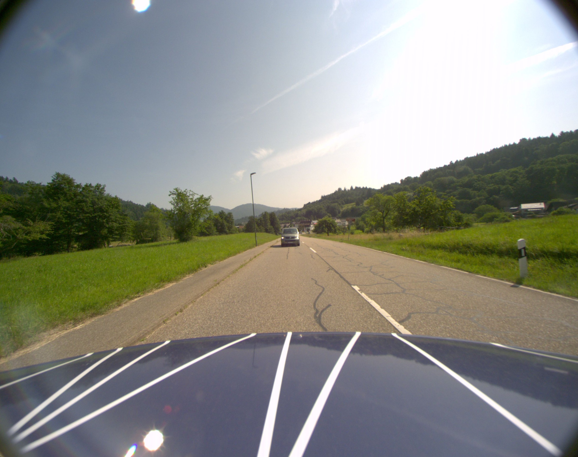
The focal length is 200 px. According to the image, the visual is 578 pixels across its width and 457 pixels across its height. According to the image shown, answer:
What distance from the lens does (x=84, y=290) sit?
5613 mm

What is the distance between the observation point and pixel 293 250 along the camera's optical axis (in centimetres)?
1623

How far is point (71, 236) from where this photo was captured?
42105mm

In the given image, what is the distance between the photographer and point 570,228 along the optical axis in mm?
8637

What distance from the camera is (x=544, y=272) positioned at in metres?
5.61

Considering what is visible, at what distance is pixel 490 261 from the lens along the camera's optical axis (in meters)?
7.32

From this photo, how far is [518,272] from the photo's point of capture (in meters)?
5.88

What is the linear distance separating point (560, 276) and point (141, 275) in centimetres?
1216

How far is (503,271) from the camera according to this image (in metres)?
5.97

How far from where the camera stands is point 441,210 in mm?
31875

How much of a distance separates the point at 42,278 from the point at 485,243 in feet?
57.2

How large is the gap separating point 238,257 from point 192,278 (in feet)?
19.3

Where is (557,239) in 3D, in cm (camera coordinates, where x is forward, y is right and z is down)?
(664, 874, 28)

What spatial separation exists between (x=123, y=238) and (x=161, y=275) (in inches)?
2094

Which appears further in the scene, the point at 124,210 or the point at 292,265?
the point at 124,210

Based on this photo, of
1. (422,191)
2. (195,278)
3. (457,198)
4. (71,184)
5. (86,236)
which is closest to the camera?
(195,278)

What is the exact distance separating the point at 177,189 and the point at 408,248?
2444 centimetres

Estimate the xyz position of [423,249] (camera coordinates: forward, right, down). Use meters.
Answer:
(11.07, 7.26, 1.02)

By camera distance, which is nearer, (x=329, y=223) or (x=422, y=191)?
(x=422, y=191)

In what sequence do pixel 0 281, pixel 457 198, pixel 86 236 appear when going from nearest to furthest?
pixel 0 281, pixel 457 198, pixel 86 236

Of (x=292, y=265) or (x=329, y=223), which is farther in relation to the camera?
(x=329, y=223)

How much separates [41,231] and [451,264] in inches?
1596

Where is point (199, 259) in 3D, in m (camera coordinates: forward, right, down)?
(10.62, -4.74, 1.50)
